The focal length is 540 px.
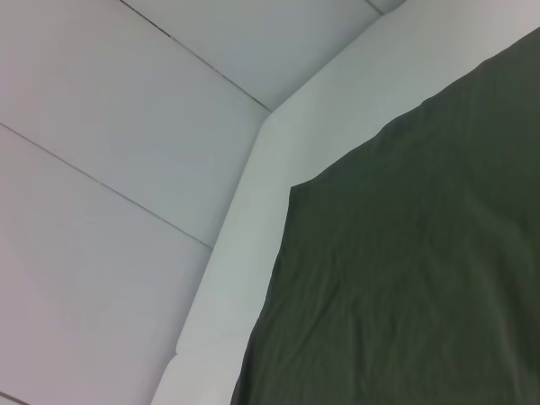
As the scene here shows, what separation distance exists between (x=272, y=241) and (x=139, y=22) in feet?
1.977

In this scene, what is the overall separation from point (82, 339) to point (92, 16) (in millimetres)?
627

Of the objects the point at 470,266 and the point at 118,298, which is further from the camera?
the point at 118,298

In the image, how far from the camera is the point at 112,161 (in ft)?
3.339

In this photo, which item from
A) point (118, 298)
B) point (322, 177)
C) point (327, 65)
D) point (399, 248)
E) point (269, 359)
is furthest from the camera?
point (327, 65)

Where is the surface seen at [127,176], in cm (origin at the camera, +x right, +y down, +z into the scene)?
(-26.6, -4.8, 102.4)

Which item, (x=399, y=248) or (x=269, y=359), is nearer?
(x=399, y=248)

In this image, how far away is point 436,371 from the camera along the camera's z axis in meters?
0.425

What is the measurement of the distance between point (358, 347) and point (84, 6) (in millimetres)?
900

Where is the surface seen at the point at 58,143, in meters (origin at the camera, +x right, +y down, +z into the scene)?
(-0.374, -0.104, 0.975)

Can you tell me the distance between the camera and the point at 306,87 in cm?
113.2

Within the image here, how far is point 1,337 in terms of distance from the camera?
0.828m

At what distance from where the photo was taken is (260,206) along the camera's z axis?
967 millimetres

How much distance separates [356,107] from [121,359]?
1.840 feet

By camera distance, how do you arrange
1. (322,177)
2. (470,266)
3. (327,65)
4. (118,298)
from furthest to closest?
(327,65)
(118,298)
(322,177)
(470,266)

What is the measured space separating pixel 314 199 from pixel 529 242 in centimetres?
39.8

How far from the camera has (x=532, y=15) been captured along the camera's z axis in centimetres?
58.4

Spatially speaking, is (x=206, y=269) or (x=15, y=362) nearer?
(x=15, y=362)

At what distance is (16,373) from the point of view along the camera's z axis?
0.824 m

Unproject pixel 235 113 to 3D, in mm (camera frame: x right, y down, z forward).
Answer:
(-77, -198, 1213)

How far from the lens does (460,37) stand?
69.4 cm

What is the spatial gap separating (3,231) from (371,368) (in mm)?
653

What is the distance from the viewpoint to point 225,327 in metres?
0.811
